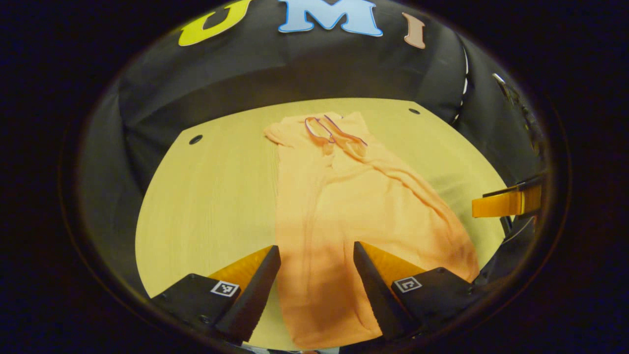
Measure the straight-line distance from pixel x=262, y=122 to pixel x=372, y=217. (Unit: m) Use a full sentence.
Pixel x=372, y=217 lies at a distance from pixel x=262, y=122 of about 0.439 meters.
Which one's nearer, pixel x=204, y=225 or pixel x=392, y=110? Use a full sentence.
Looking at pixel x=204, y=225 and pixel x=392, y=110, what sits nearer the lens is pixel x=204, y=225.
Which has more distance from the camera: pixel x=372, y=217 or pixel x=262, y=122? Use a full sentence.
Ranking pixel x=262, y=122 and pixel x=372, y=217 by depth, the farther comes out as pixel x=262, y=122.
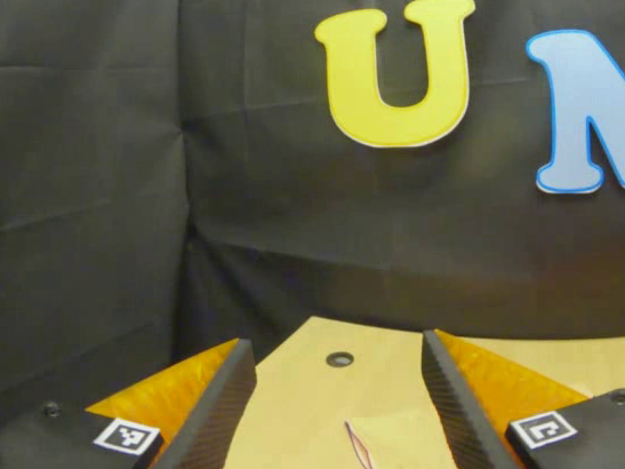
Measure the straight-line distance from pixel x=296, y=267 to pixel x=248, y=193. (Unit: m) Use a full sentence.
Pixel x=248, y=193 lies at a distance from pixel x=296, y=267 of about 0.239 meters.
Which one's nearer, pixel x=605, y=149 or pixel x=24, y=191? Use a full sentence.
Looking at pixel x=605, y=149 and pixel x=24, y=191, what sits nearer the lens is pixel x=605, y=149.
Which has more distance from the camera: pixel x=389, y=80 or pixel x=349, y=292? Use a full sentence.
Ranking pixel x=349, y=292 and pixel x=389, y=80 by depth, the farther comes out as pixel x=349, y=292.
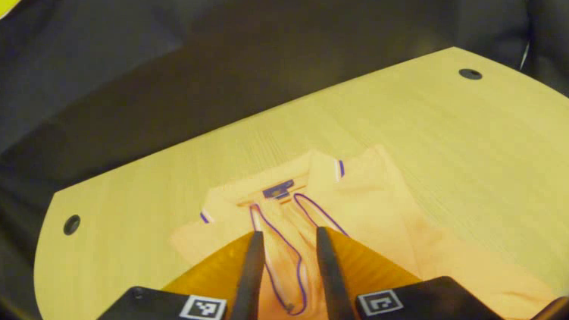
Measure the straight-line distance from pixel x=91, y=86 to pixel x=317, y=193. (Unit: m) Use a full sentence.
Pixel x=317, y=193 lies at a distance from pixel x=91, y=86 of about 0.432 meters.
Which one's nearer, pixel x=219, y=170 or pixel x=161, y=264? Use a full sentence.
Looking at pixel x=219, y=170 and pixel x=161, y=264, what sits nearer the lens is pixel x=161, y=264.
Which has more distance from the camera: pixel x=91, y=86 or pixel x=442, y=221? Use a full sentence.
Ranking pixel x=442, y=221 and pixel x=91, y=86 by depth, the farther comes out as pixel x=91, y=86.
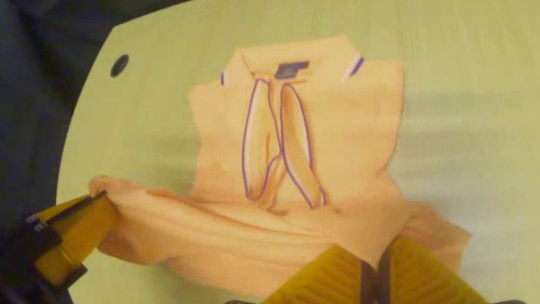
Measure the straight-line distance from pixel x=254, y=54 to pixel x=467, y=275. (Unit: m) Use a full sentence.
Pixel x=467, y=275 lies at a distance from pixel x=254, y=54 of about 0.382 meters.
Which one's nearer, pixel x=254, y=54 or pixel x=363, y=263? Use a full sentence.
Looking at pixel x=254, y=54 and pixel x=363, y=263, what sits nearer the lens is pixel x=363, y=263.
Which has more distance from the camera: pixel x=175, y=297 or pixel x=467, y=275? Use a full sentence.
Ranking pixel x=467, y=275 and pixel x=175, y=297 by depth, the farther comes out as pixel x=175, y=297.
